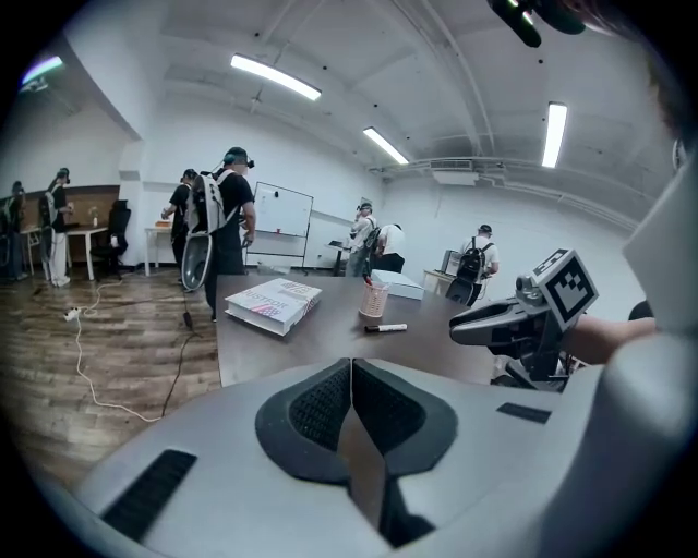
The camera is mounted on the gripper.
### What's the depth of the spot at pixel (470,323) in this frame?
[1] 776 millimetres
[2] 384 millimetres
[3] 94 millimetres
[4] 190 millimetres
4

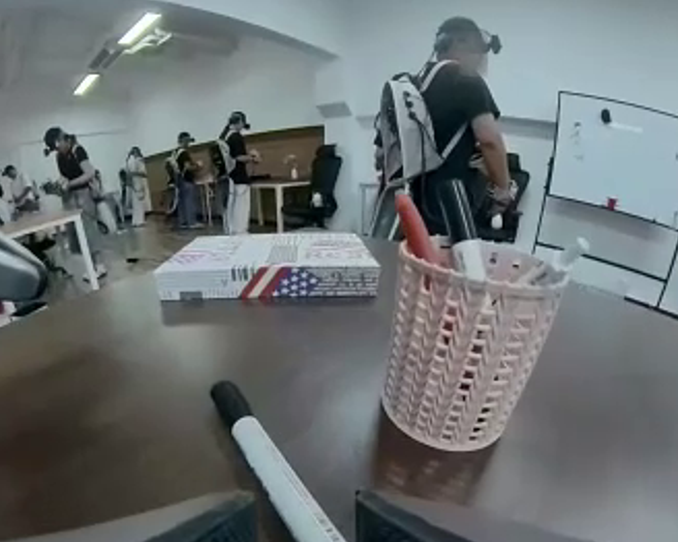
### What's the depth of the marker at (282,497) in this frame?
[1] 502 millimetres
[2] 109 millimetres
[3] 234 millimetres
2

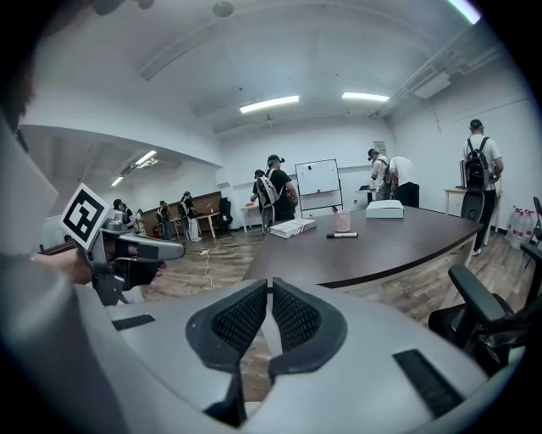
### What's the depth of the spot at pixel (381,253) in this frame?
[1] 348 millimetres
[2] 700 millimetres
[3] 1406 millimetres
1

